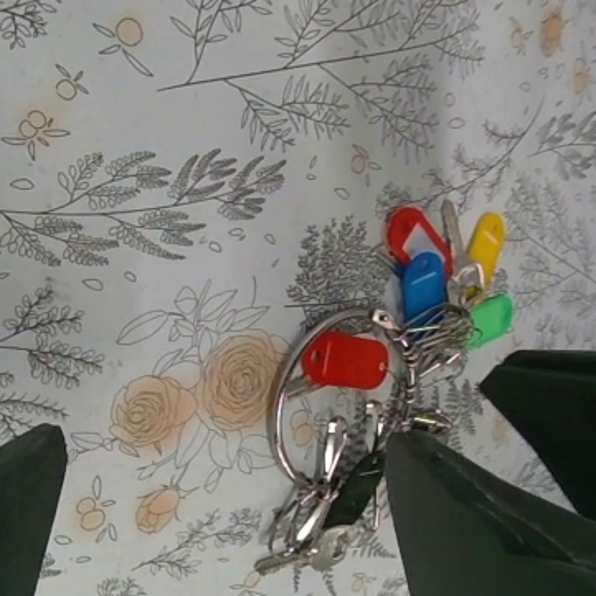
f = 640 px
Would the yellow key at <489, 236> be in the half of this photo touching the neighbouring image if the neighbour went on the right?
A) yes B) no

A

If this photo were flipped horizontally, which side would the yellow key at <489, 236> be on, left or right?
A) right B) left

B

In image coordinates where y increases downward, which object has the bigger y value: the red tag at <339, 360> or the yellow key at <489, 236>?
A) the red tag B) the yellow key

A

